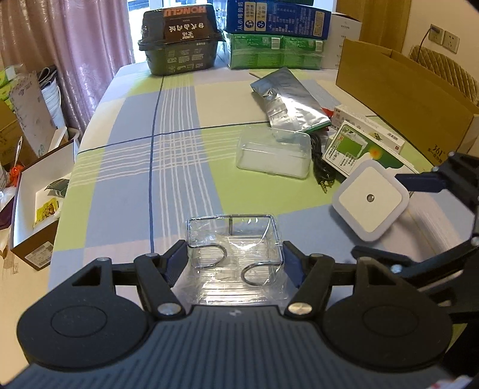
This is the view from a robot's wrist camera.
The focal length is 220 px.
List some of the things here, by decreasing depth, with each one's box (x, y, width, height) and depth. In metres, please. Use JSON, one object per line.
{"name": "green carton", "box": [219, 34, 104, 36], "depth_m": 0.458}
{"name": "small white box", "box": [321, 13, 41, 56], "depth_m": 0.456}
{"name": "blue carton", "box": [213, 0, 118, 40], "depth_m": 0.408}
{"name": "black plastic food container", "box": [139, 4, 84, 72], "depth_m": 0.397}
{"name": "small white box", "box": [331, 105, 74, 49], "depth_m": 0.309}
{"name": "silver foil pouch", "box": [251, 67, 80, 66], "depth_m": 0.300}
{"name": "translucent plastic container", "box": [236, 126, 75, 53], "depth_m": 0.285}
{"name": "black cable", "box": [310, 130, 26, 55], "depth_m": 0.245}
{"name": "green white box", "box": [322, 122, 96, 55], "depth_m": 0.225}

